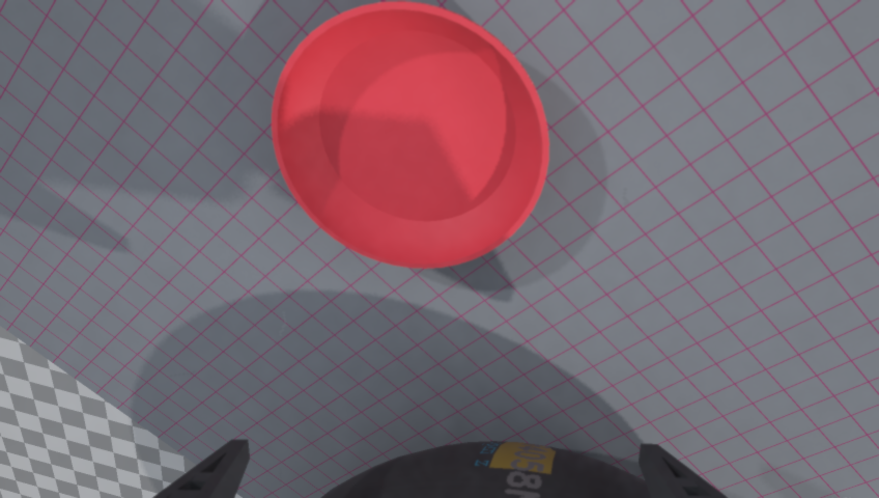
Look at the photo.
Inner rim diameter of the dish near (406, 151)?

6 cm

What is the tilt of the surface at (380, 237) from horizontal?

55 deg

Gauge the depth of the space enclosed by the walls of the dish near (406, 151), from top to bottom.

1 cm

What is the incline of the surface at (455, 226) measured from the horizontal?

43 deg

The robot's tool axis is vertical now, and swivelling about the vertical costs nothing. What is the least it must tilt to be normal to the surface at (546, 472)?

64 deg

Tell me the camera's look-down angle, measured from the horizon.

56 deg

